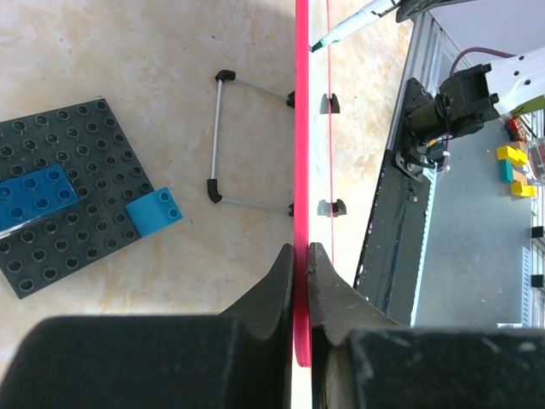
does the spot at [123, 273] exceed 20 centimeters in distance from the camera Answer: Yes.
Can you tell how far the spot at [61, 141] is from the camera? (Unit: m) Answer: 0.316 meters.
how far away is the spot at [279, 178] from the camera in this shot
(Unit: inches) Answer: 17.6 inches.
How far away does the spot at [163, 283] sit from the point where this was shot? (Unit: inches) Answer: 13.7 inches.
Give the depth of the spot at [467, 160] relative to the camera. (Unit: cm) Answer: 72.0 centimeters.
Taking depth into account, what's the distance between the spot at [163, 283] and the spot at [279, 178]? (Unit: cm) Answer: 18.1 centimeters.
